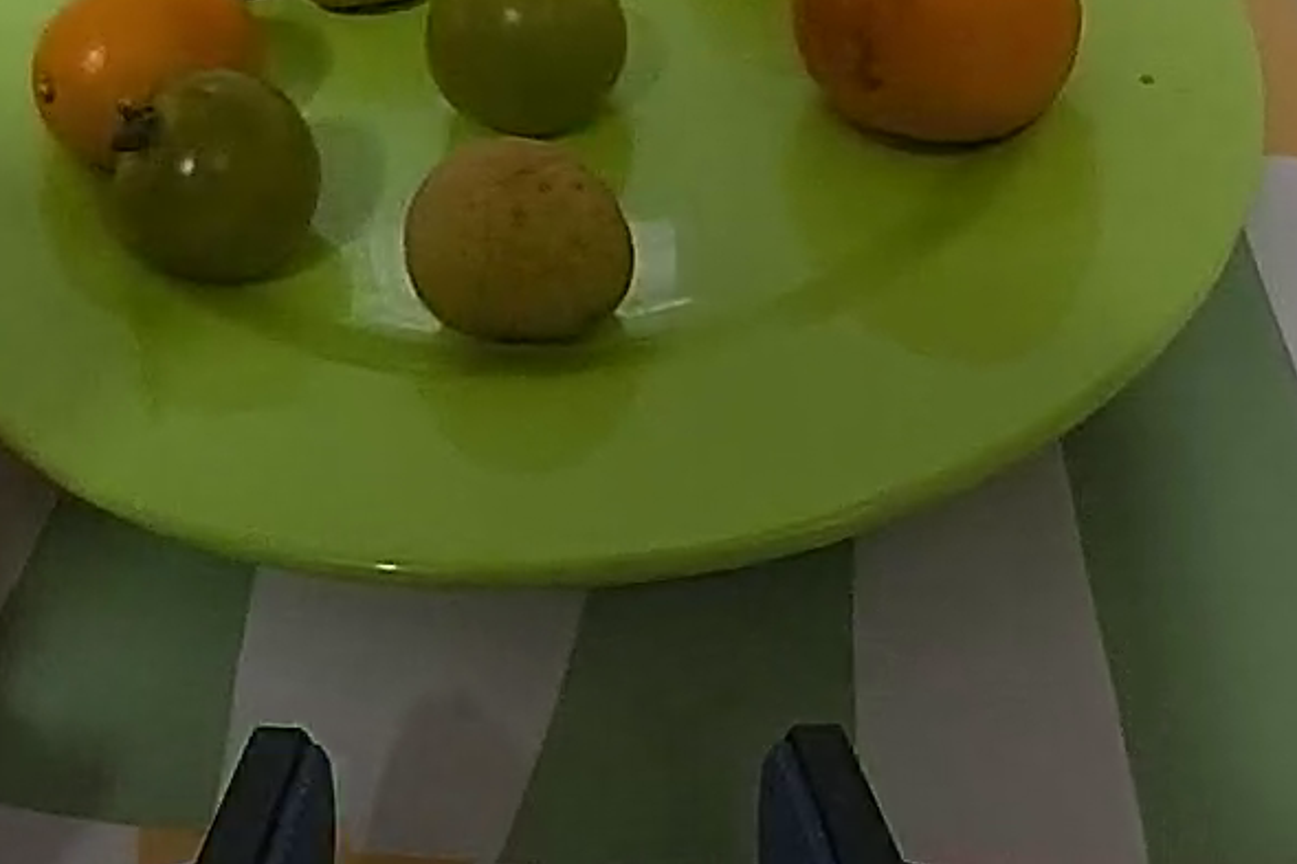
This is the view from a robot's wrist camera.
**Keeping the yellow-green round fruit at pixel (x=519, y=245) where it is, which way must the lime-green plate at pixel (x=849, y=324) be moved to reach it, right or left?**
Left.

**Does the yellow-green round fruit at pixel (x=519, y=245) measure narrower than 5.1cm? Return a boolean.**
True

